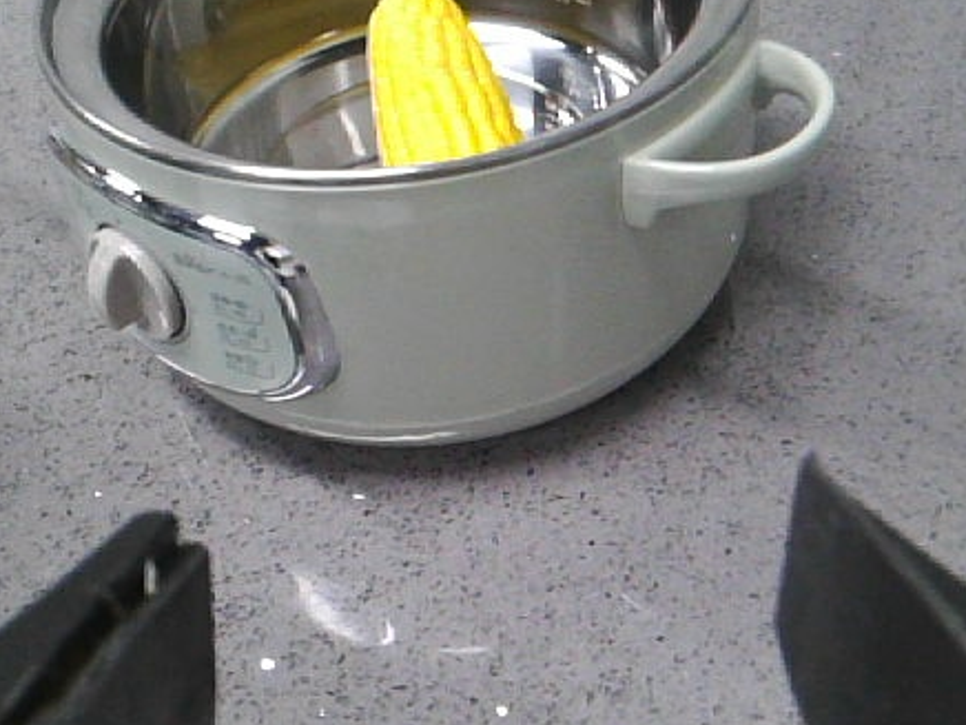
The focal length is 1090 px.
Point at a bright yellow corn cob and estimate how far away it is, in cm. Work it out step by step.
Location: (442, 103)
Opposite edges: (370, 76), (485, 57)
Span in the image = sqrt((485 - 370)**2 + (76 - 57)**2) = 117 px
Physical span ~ 4.3 cm
Distance = focal length * physical span / span in the image = 1090 * 4.3 / 117 = 40.1 cm
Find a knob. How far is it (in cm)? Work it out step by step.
Location: (131, 291)
Opposite edges: (88, 248), (176, 336)
Span in the image = sqrt((176 - 88)**2 + (336 - 248)**2) = 124 px
Physical span ~ 3.7 cm
Distance = focal length * physical span / span in the image = 1090 * 3.7 / 124 = 32.5 cm
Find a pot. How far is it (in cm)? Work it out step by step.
Location: (348, 298)
Opposite edges: (75, 207), (772, 43)
Span in the image = sqrt((772 - 75)**2 + (207 - 43)**2) = 716 px
Physical span ~ 22.0 cm
Distance = focal length * physical span / span in the image = 1090 * 22.0 / 716 = 33.5 cm
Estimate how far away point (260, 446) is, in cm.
39.5
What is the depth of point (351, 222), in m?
0.292
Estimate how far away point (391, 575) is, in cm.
35.4
